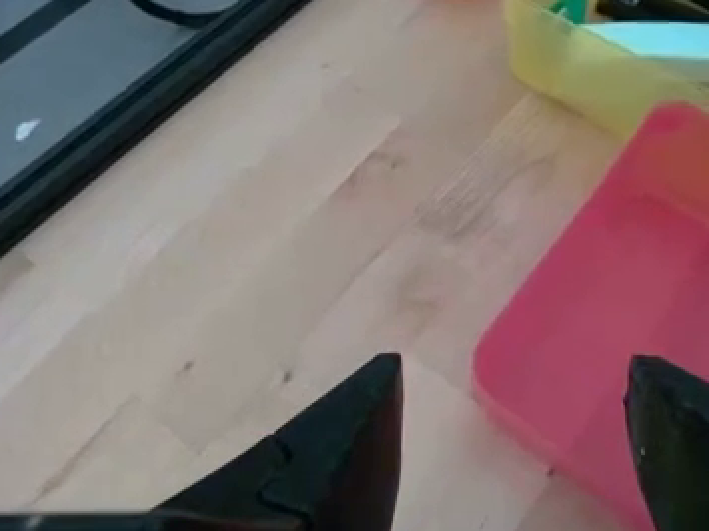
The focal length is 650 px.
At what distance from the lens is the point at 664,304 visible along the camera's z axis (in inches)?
12.93

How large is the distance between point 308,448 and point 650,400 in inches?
1.97

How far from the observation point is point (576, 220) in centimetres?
29.1

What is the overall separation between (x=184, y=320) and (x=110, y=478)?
0.082 m

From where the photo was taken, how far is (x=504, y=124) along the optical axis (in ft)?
1.269

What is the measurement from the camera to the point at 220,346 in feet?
1.129

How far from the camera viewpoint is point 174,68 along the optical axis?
40.6cm

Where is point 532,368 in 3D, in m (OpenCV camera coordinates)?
(0.091, 0.053, 0.322)

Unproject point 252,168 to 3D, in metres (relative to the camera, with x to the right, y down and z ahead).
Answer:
(-0.058, -0.056, 0.389)

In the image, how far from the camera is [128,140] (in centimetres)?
39.9

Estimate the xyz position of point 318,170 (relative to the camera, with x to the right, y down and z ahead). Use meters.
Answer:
(-0.020, -0.055, 0.384)

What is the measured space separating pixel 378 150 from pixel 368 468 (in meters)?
0.320

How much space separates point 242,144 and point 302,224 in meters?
0.066

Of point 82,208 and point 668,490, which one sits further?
point 82,208

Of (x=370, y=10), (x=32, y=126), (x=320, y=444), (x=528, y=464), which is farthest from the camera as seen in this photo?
(x=32, y=126)

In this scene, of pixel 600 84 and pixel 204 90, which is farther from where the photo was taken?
pixel 204 90

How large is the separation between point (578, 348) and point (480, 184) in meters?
0.110

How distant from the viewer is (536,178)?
1.211ft

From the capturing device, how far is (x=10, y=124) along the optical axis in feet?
4.985

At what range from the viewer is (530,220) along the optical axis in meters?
0.358

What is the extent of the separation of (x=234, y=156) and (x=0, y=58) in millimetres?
1474

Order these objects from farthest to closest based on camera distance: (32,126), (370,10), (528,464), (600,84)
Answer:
(32,126)
(370,10)
(600,84)
(528,464)

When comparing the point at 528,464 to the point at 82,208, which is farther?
the point at 82,208
